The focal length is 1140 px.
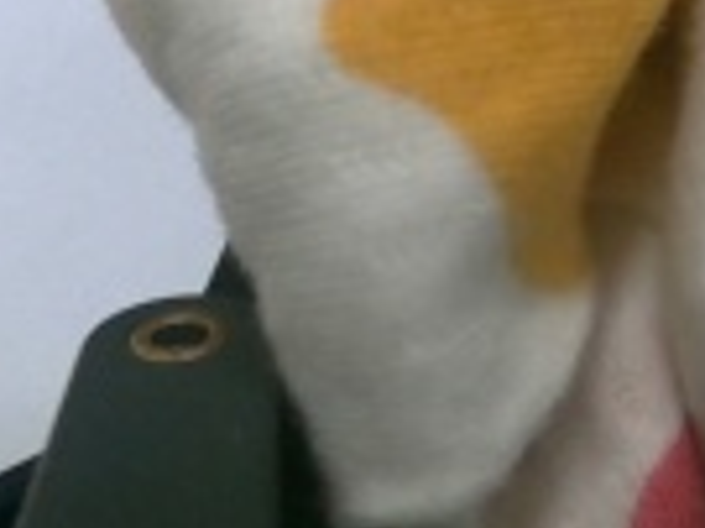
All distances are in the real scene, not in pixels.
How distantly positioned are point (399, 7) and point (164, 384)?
3.0 centimetres

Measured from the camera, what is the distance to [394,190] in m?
0.069

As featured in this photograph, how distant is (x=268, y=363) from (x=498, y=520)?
20 mm

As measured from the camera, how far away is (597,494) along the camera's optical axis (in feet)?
0.251

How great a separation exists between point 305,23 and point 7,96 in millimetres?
255

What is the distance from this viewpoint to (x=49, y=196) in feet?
0.969

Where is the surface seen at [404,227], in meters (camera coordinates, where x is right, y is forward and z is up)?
(0.003, 0.069, 0.002)

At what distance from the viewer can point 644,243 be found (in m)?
0.079

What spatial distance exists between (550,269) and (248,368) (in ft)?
0.075

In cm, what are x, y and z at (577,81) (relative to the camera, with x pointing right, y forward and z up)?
(1.4, 7.0, 1.1)

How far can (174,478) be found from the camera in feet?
0.231

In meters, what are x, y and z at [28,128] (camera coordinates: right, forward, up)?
(-0.081, 0.304, 0.035)

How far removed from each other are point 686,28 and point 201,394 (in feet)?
0.135

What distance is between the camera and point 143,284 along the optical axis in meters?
0.284

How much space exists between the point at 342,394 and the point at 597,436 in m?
0.018

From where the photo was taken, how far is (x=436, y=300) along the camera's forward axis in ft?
0.233

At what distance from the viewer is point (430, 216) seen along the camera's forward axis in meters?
0.069

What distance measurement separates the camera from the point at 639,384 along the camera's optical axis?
7.7 centimetres
